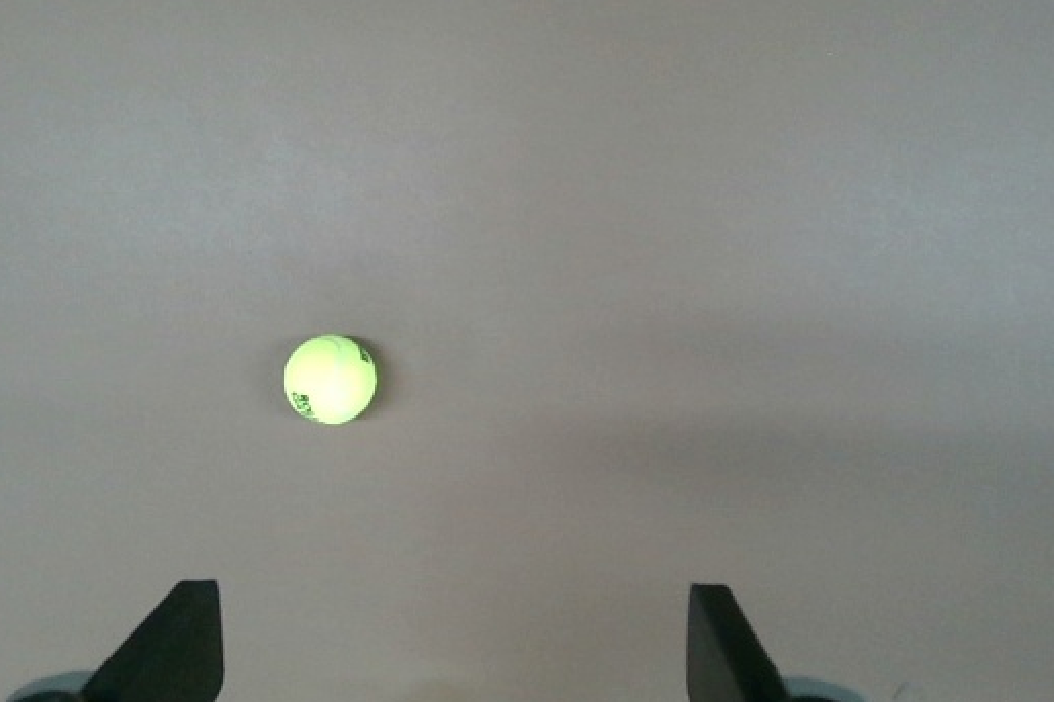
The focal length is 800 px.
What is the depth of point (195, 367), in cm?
63.8
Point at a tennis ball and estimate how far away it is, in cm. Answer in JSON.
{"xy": [330, 377], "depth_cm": 58.6}
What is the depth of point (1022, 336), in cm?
64.0
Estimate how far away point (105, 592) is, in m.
0.658
